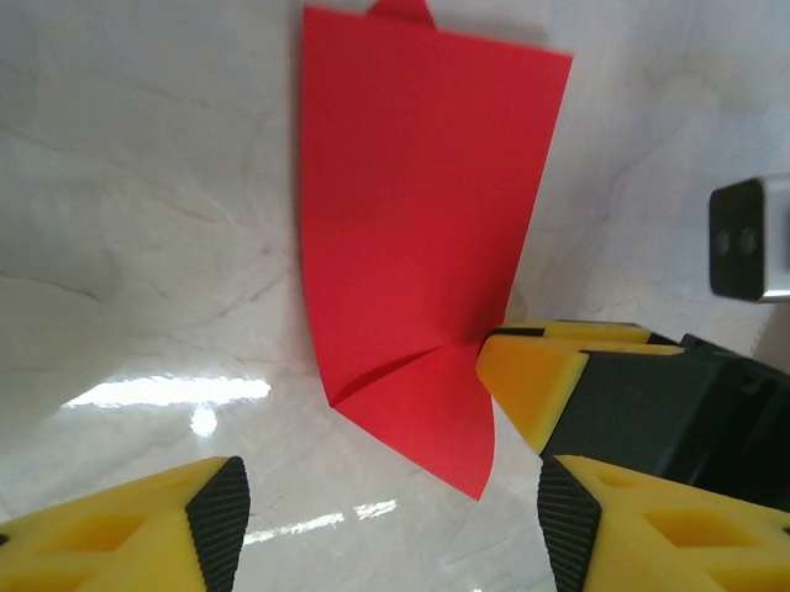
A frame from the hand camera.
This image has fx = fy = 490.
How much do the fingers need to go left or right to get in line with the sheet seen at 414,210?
Right by 7 mm.
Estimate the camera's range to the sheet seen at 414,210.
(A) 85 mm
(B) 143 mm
B
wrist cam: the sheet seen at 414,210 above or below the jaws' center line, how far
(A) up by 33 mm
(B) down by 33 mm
A
